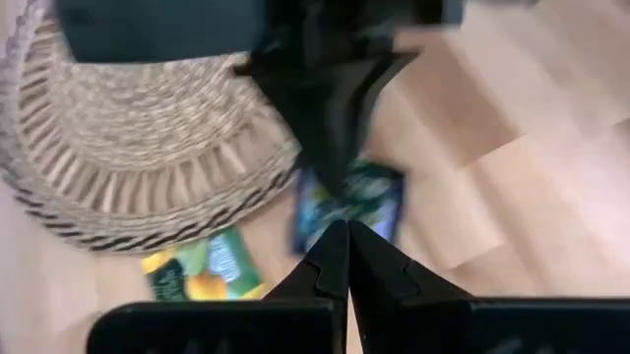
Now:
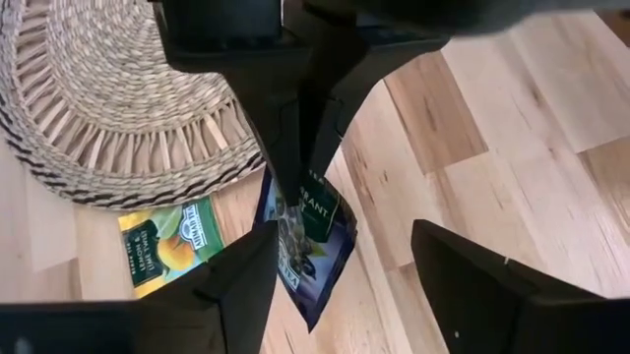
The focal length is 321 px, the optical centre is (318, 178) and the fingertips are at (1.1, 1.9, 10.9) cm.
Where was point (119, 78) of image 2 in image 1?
[126, 117]
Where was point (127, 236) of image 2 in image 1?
[152, 279]
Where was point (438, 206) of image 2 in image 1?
[481, 199]
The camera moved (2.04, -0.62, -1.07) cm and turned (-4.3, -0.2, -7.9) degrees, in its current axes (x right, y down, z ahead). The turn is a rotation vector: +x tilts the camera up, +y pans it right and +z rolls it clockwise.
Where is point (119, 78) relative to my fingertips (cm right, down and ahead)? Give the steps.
In image 1: (126, 117)
Lens distortion: small
Without the rotation = (126, 117) rotated by (4.3, 0.2, 7.9) degrees = (136, 65)
Parallax in x = 136 - 119 = 17 px
Pixels from centre = 136 - 318 = -182 px
Depth = (focal length * move right - pixels from centre * move ahead) / parallax = (321 * 2.04 - (-182) * (-1.07)) / 17 = (654.84 - 194.74) / 17 = 460.1 / 17 = 27.1 cm
Right of the camera ~ -17.1 cm
Down from the camera ~ -8.6 cm
From the fingertips = (right, down, depth) - fingertips = (-17.1, -8.6, 27.1) - (1.1, 1.9, 10.9) = (-18.2, -10.5, 16.2) cm
Between the fingers? no
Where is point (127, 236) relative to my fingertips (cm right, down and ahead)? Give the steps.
In image 1: (152, 279)
Lens distortion: small
Without the rotation = (152, 279) rotated by (4.3, 0.2, 7.9) degrees = (146, 230)
Parallax in x = 146 - 127 = 19 px
Pixels from centre = 146 - 318 = -172 px
Depth = (focal length * move right - pixels from centre * move ahead) / parallax = (321 * 2.04 - (-172) * (-1.07)) / 19 = (654.84 - 184.04) / 19 = 470.8 / 19 = 24.8 cm
Right of the camera ~ -15.0 cm
Down from the camera ~ 4.5 cm
From the fingertips = (right, down, depth) - fingertips = (-15.0, 4.5, 24.8) - (1.1, 1.9, 10.9) = (-16.1, 2.6, 13.9) cm
Between the fingers? no
